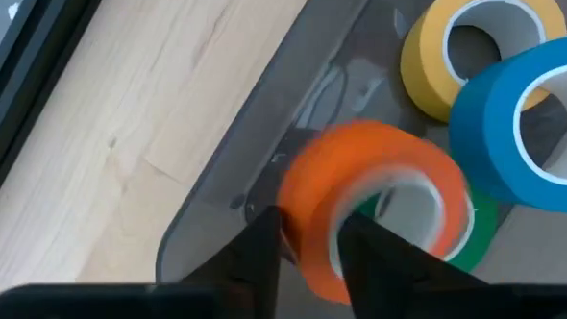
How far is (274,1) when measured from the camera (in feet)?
0.52

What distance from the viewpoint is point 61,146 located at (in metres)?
0.17

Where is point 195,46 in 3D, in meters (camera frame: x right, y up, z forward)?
(-0.046, 0.059, 0.161)

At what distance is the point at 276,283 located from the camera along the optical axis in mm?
87

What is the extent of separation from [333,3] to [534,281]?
0.17 metres

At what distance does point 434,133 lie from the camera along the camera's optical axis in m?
0.16

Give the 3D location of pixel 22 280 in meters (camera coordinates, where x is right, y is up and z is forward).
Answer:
(-0.148, -0.068, 0.171)

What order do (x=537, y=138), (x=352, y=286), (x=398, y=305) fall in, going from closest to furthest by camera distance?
(x=398, y=305) → (x=352, y=286) → (x=537, y=138)

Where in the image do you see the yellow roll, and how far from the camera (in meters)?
[457,43], 0.154 meters

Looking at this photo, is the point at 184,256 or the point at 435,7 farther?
the point at 184,256

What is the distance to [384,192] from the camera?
0.10m

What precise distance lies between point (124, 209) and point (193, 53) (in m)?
0.09

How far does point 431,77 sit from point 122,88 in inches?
5.96

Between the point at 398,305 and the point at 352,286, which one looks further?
the point at 352,286

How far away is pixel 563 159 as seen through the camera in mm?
144

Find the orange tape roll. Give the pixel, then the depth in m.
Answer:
(371,178), 0.094 m

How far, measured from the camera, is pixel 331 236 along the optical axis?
0.10 m

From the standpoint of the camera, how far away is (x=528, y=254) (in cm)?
15.7

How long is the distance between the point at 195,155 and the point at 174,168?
14mm
